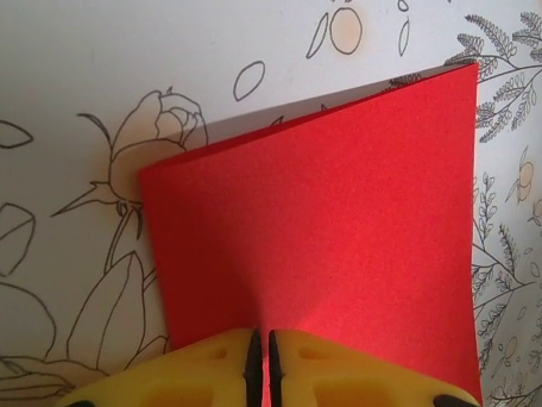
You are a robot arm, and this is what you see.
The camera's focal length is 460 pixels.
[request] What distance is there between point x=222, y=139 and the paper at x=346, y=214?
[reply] 35 mm
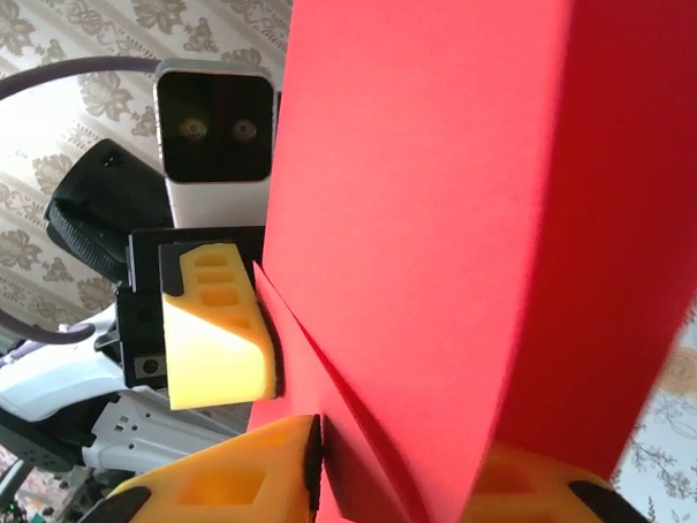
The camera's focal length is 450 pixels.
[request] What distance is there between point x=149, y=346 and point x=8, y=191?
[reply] 622 mm
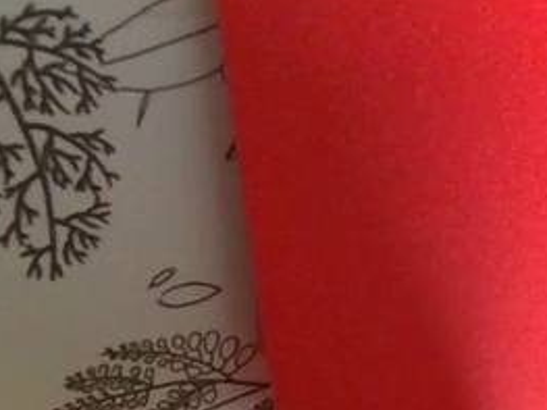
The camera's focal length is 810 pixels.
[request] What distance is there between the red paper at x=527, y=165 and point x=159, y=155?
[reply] 44 mm
